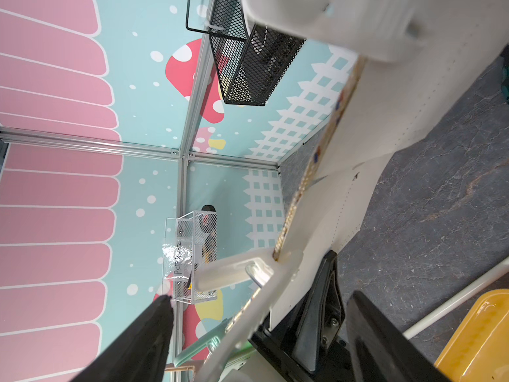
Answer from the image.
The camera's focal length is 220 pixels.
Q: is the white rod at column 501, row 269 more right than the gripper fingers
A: Yes
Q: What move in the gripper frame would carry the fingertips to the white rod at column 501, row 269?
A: 36.5 centimetres right / 16.2 centimetres down / 18.1 centimetres forward
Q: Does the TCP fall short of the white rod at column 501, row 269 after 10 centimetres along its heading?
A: Yes
